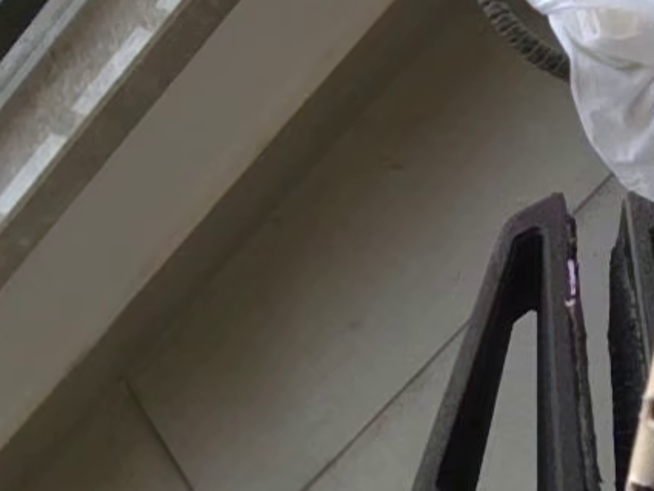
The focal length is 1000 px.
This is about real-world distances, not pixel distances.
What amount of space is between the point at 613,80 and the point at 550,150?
413 millimetres

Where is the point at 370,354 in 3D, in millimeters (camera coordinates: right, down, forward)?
(46, 109, 1012)

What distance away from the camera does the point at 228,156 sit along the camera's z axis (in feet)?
3.28

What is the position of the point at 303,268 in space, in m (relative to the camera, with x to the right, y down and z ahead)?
(-0.019, 0.024, 1.062)

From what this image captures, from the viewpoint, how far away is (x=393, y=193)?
1016 mm

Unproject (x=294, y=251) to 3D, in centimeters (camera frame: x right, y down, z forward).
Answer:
(-2.9, 0.6, 107.1)

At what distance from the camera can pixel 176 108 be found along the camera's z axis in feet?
2.96

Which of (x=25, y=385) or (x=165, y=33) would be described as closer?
(x=165, y=33)

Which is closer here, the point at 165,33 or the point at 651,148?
the point at 651,148

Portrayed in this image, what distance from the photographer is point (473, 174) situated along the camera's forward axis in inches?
38.24

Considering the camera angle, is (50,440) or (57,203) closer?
(57,203)

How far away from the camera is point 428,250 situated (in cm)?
98.8

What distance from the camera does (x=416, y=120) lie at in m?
1.01

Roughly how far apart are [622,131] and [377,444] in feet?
1.77

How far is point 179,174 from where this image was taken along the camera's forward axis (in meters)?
0.98

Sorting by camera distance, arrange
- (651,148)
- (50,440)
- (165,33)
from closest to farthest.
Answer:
1. (651,148)
2. (165,33)
3. (50,440)

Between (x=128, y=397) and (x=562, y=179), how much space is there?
54.9 centimetres

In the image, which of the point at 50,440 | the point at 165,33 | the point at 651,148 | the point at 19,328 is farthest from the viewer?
the point at 50,440

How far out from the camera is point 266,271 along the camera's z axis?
3.566 feet

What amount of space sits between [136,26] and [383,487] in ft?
1.58

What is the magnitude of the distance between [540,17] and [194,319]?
0.68 meters

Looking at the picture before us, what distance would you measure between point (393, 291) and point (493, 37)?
268 mm

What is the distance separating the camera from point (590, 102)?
1.740 ft
